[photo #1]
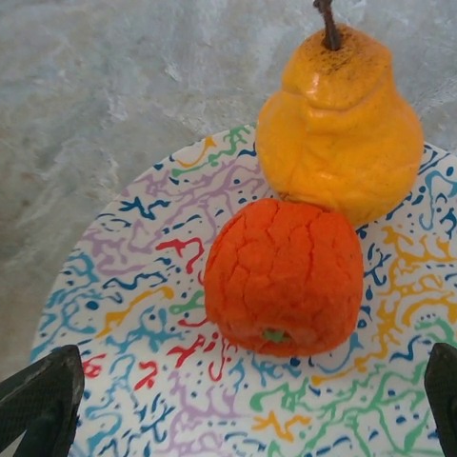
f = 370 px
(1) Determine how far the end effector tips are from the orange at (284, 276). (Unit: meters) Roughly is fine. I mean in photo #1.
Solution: 0.03 metres.
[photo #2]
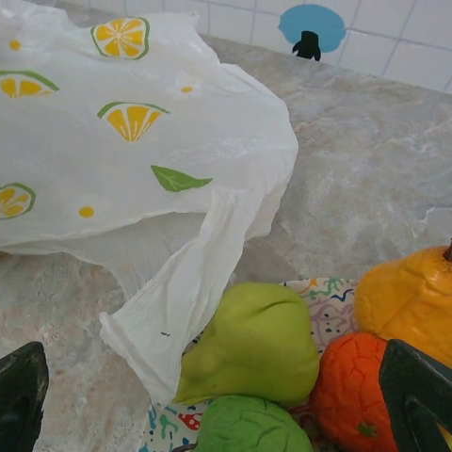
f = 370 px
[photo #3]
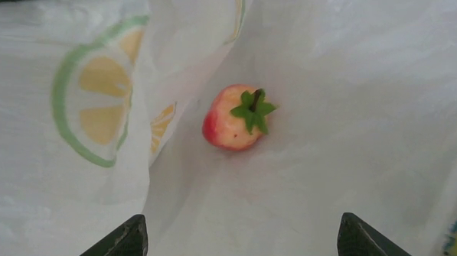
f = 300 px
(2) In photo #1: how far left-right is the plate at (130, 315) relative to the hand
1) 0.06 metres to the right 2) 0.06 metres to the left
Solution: 2
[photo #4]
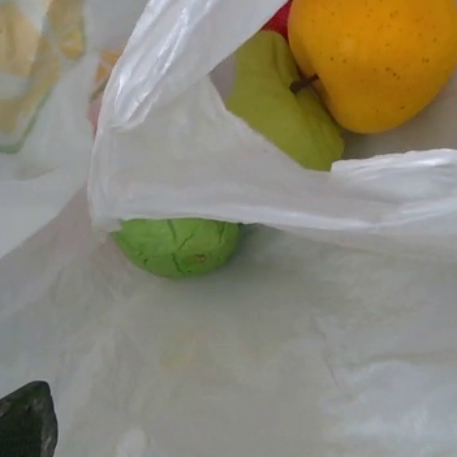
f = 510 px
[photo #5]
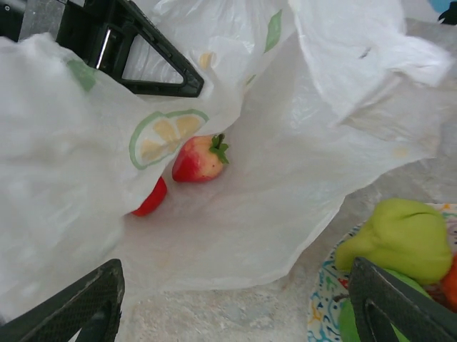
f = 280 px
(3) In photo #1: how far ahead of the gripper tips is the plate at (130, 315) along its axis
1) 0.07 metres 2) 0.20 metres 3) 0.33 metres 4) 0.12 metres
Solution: 1
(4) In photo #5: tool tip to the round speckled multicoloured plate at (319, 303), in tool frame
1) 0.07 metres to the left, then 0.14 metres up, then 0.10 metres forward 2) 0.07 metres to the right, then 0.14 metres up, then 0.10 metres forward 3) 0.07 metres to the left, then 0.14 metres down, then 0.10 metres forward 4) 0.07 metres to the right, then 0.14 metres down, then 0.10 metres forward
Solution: 4
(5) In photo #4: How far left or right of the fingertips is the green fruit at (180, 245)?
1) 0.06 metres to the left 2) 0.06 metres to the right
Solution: 1
